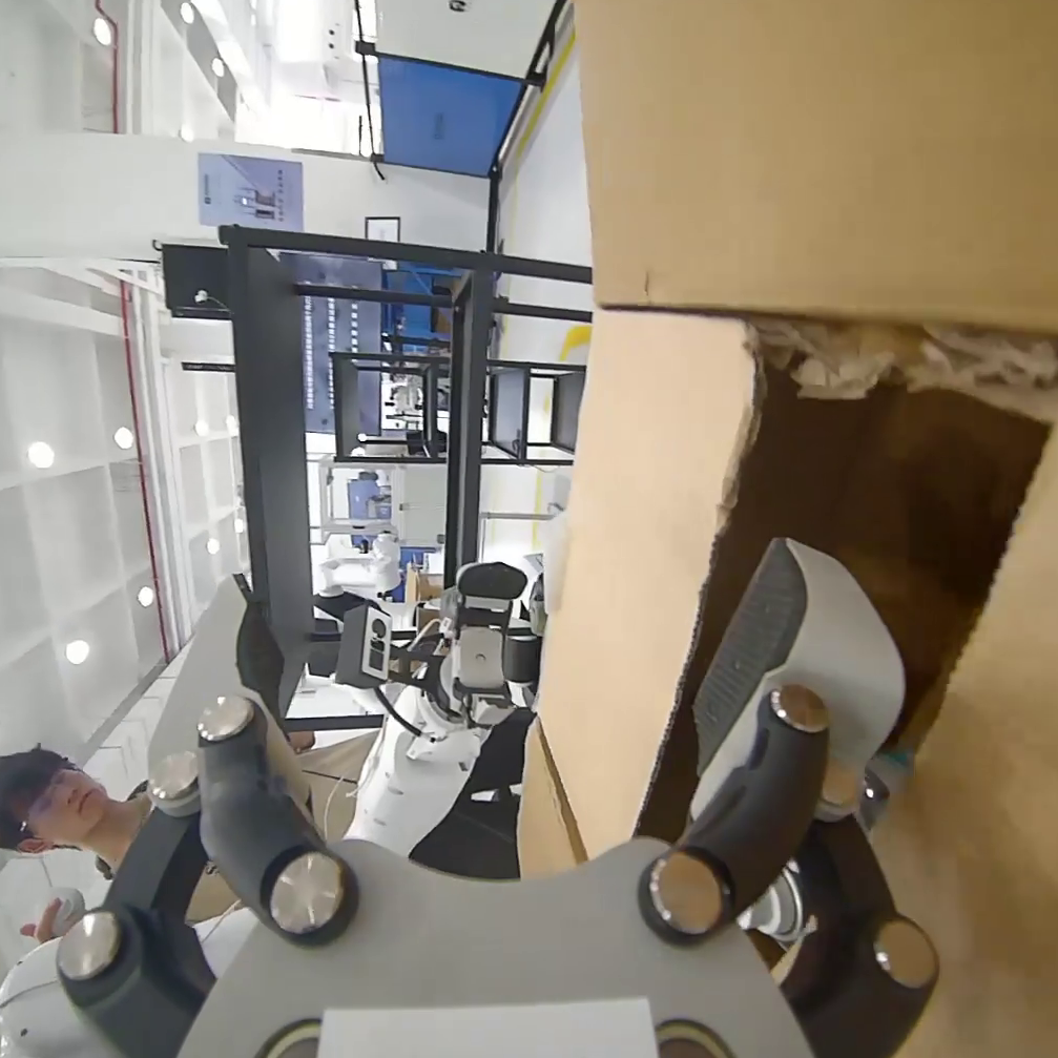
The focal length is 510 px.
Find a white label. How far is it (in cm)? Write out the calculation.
Location: (562, 1038)
Edges: (320, 1039), (655, 1039)
Span in pixels = 655 - 320 = 335 px
Actual span ≈ 3.7 cm
Depth = focal length * actual span / span in pixels = 510 * 3.7 / 335 = 5.6 cm
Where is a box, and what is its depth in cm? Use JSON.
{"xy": [879, 171], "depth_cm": 7.6}
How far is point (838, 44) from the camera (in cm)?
7.8
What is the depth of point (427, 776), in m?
0.554
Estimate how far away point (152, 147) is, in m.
2.804
